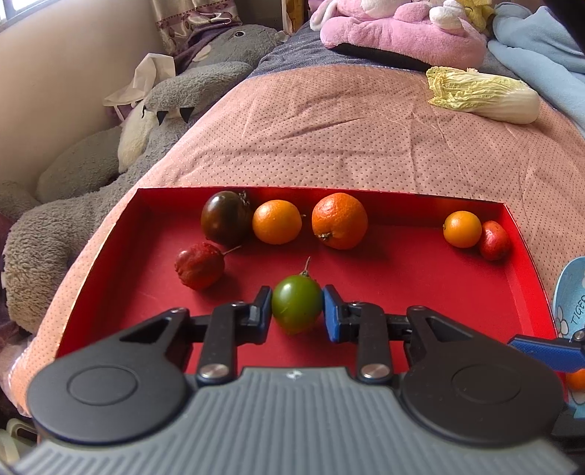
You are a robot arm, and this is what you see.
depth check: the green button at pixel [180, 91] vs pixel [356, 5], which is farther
not found
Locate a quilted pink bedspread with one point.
[328, 138]
